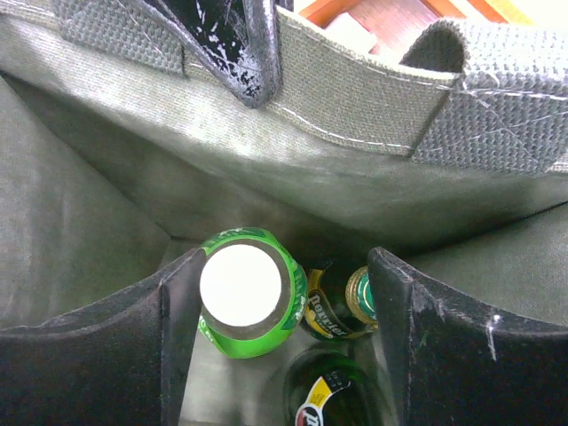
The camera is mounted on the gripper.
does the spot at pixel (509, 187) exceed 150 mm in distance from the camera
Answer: No.
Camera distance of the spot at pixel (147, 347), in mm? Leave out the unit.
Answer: 89
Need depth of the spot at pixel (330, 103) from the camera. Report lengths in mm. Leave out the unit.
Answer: 91
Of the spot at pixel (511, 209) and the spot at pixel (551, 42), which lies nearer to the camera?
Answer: spot at pixel (551, 42)
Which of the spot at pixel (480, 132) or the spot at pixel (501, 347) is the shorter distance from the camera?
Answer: spot at pixel (501, 347)
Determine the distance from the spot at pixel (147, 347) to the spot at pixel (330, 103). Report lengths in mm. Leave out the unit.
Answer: 79
